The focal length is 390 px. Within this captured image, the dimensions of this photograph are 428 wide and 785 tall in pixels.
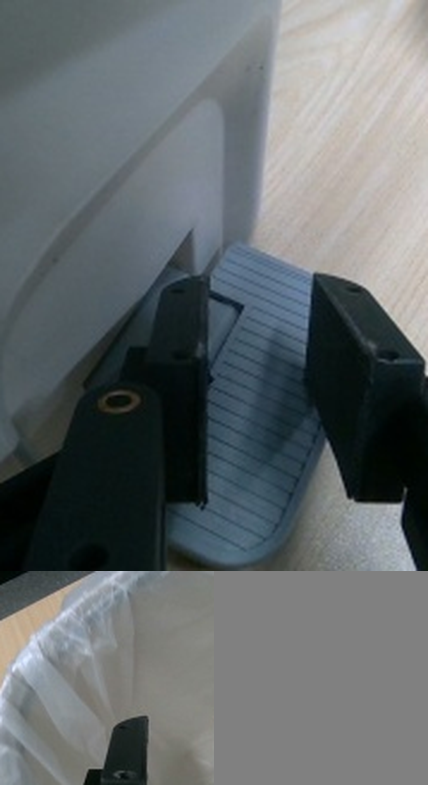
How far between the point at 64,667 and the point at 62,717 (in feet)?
0.077

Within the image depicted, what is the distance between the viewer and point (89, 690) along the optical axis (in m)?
0.189

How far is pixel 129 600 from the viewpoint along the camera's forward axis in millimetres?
186

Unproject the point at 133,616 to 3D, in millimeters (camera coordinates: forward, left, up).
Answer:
(192, -13, 30)

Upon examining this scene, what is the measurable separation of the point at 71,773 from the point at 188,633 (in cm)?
11.3

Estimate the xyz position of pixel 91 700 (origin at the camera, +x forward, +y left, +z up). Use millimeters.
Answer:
(191, 7, -12)

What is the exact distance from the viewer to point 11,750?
158 millimetres

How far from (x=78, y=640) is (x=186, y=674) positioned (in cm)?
11.9

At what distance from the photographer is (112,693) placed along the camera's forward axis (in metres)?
0.208

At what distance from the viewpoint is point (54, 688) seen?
178 millimetres

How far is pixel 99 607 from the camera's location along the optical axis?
0.594 ft

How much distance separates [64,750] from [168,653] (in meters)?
0.096

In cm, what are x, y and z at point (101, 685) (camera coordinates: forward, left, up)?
(19.4, 0.2, -0.4)

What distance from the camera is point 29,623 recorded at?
522mm

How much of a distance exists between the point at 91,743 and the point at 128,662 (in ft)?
0.154

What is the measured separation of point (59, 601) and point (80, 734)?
360 mm

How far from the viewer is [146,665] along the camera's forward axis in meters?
0.230

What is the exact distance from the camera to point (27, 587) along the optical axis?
4.646 feet
